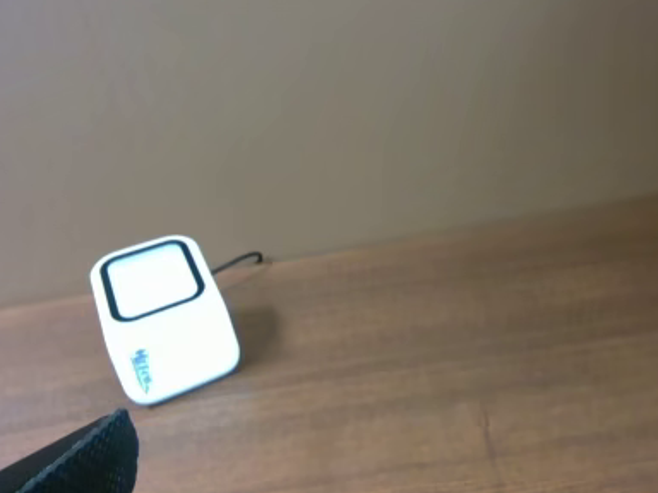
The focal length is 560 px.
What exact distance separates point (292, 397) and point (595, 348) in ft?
0.758

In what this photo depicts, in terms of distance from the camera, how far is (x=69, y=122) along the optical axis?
0.600 meters

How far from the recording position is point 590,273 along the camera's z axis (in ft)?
1.621

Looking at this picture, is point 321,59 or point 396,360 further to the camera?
point 321,59

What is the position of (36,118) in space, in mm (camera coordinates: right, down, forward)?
(-290, -129, 599)

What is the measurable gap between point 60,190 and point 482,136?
45.7 centimetres

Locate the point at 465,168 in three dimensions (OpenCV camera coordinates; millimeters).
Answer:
(155, -88, 613)

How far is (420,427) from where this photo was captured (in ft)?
1.195

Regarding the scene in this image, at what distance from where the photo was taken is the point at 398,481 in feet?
1.076

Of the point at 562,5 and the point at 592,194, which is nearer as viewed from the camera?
the point at 562,5

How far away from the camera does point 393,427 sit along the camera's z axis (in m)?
0.370

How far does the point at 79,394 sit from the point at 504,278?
383 mm

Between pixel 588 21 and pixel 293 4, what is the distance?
303 millimetres

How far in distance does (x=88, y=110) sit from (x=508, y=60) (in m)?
0.434

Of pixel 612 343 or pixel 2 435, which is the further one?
pixel 2 435

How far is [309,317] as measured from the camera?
52.7cm

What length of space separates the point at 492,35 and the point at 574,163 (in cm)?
17.7

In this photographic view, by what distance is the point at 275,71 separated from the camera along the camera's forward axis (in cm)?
57.3

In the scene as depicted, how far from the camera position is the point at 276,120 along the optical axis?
59.4 cm

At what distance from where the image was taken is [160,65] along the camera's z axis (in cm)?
57.4

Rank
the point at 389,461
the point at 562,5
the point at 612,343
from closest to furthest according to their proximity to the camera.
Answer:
the point at 389,461 → the point at 612,343 → the point at 562,5

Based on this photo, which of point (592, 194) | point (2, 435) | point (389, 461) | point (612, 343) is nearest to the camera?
point (389, 461)

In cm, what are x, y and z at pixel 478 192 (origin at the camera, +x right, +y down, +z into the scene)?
(17.4, -6.2, 62.5)
